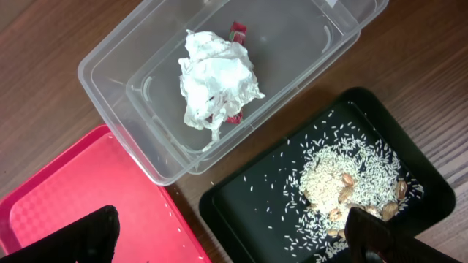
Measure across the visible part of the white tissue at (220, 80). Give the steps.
Real size ≈ 10.0 cm
Endpoints: (183, 95), (252, 69)
Apparent size = √((252 − 183)² + (95 − 69)²) = 74 px
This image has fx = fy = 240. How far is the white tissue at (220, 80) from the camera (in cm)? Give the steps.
Distance = focal length × real size / apparent size = 240 × 10.0 / 74 = 32.4 cm
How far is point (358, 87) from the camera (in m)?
0.305
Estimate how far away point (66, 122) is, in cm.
40.1
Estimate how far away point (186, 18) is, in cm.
35.1
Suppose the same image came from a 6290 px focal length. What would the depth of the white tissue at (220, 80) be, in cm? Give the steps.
Distance = focal length × real size / apparent size = 6290 × 10.0 / 74 = 850.0 cm
